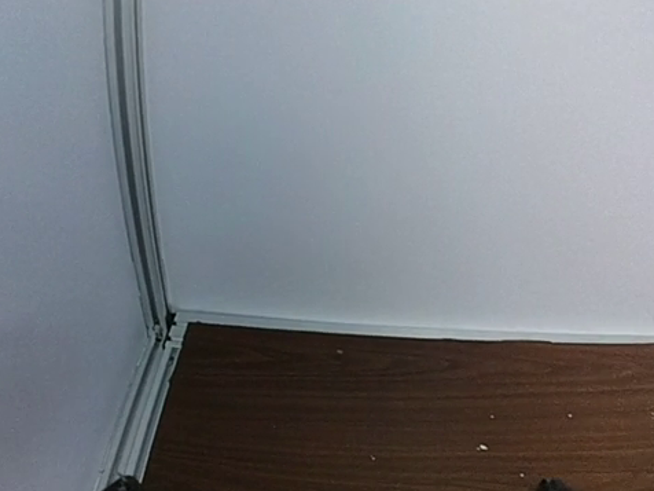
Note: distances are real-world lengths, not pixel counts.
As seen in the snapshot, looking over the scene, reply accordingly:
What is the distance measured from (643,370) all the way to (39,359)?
2.506ft

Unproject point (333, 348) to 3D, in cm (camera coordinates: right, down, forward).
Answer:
(0.8, 13.1, 58.0)

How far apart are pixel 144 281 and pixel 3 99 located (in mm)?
347

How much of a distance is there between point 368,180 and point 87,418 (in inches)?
15.69

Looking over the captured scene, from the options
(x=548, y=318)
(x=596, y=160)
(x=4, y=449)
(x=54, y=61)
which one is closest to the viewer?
(x=4, y=449)

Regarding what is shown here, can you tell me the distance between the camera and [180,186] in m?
0.53

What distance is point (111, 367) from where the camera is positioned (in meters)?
0.48

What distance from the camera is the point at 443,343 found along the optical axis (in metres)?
0.60

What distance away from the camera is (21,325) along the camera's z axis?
0.969 feet

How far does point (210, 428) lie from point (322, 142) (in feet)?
1.09

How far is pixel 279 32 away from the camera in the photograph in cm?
43.7

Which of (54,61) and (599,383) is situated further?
(599,383)

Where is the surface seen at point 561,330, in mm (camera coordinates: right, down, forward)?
(358, 127, 636)

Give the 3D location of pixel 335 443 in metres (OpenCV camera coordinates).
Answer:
(0.009, 0.209, 0.459)

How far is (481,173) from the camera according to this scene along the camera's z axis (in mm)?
515

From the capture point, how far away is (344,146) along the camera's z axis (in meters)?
0.50

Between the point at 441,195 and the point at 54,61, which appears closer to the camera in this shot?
the point at 54,61

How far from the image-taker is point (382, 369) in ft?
1.82

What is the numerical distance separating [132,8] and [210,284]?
0.35 metres

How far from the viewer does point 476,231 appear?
55.4cm

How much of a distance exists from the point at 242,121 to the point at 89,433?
36.6 centimetres

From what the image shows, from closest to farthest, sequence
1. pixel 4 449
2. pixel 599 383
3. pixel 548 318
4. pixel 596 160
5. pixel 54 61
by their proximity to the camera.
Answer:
1. pixel 4 449
2. pixel 54 61
3. pixel 596 160
4. pixel 599 383
5. pixel 548 318
